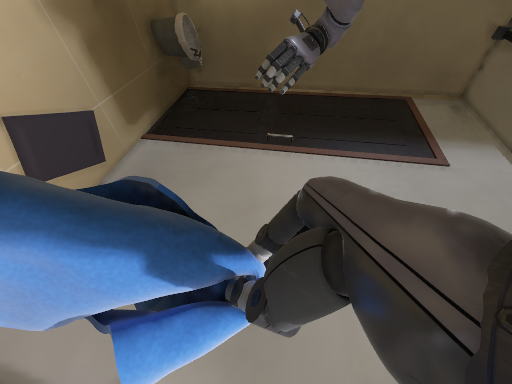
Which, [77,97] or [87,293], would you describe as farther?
[77,97]

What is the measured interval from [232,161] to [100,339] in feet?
3.49

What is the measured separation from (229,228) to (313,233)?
1.04 m

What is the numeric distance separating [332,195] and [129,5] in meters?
1.99

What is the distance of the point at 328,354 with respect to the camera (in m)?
0.75

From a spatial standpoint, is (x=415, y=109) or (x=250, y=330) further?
(x=415, y=109)

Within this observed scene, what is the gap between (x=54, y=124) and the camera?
1.07 meters

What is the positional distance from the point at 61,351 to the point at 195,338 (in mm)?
1049

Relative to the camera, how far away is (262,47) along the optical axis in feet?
6.34

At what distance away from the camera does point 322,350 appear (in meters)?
0.76

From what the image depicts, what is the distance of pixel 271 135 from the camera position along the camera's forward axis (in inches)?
60.69

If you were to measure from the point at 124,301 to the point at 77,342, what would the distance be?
1.01 meters

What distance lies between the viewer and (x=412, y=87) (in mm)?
1929

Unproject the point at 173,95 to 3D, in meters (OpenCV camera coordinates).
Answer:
(-0.756, -0.885, 2.017)

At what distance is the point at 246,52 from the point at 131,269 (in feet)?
7.47

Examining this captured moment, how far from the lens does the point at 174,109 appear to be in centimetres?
195.2

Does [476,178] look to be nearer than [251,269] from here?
No

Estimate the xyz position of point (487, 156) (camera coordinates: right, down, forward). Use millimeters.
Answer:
(1447, -222, 1375)

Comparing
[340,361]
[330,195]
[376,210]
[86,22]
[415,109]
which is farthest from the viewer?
[415,109]

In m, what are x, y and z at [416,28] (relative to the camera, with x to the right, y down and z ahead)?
(1.197, -1.219, 1.641)

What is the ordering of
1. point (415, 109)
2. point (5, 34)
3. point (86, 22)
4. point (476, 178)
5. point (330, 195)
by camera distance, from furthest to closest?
point (415, 109)
point (476, 178)
point (86, 22)
point (5, 34)
point (330, 195)

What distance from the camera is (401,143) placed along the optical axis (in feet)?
4.86

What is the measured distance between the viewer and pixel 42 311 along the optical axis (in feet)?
0.39
